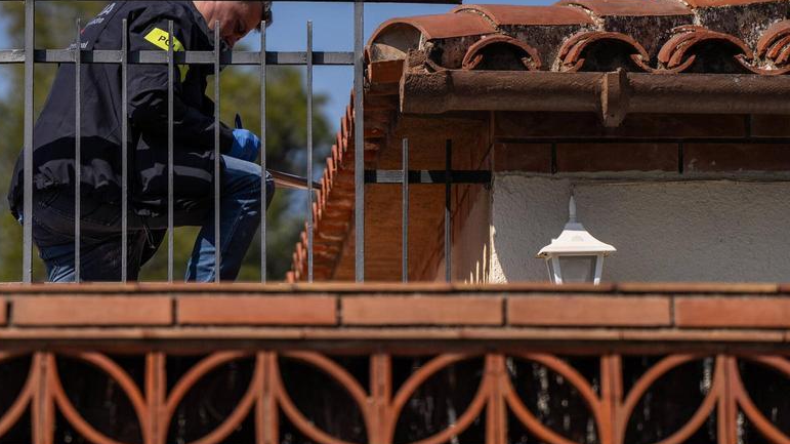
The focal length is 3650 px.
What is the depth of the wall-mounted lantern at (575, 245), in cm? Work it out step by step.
Edges: (571, 195), (595, 284)
Real size ≈ 29.6 cm
Size in pixels = √((595 - 571)² + (284 - 195)²) = 92 px
Depth = focal length · real size / size in pixels = 3650 · 29.6 / 92 = 1174.3 cm
